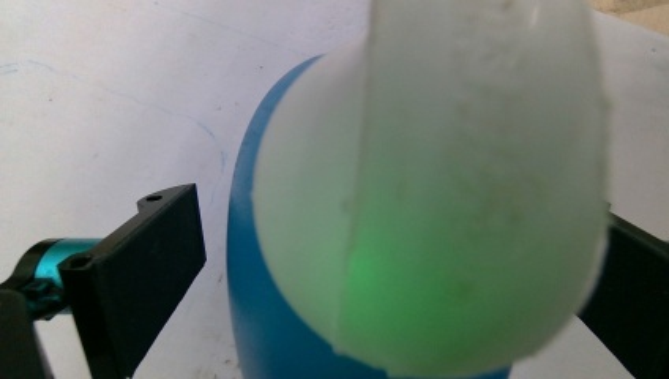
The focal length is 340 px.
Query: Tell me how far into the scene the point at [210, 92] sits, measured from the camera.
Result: about 9.1 inches
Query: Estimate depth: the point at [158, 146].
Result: about 8.8 inches
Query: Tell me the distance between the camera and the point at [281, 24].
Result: about 9.6 inches
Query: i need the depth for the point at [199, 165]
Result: about 8.7 inches
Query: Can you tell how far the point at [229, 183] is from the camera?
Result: about 8.7 inches
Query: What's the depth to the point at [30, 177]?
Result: about 8.5 inches
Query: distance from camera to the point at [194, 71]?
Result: about 9.2 inches
